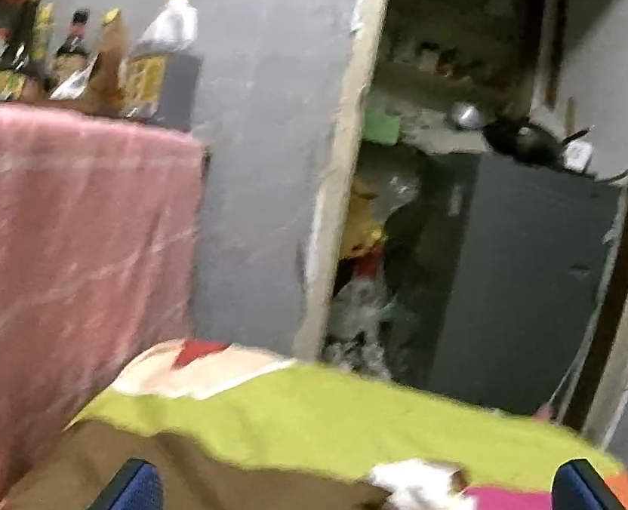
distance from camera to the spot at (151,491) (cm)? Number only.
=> 9.8
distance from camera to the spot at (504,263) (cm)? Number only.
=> 119.3
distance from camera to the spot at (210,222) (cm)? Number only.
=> 82.4
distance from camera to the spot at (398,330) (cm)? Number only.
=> 166.6
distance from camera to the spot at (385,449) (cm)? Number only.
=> 35.8
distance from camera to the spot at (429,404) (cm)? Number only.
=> 44.2
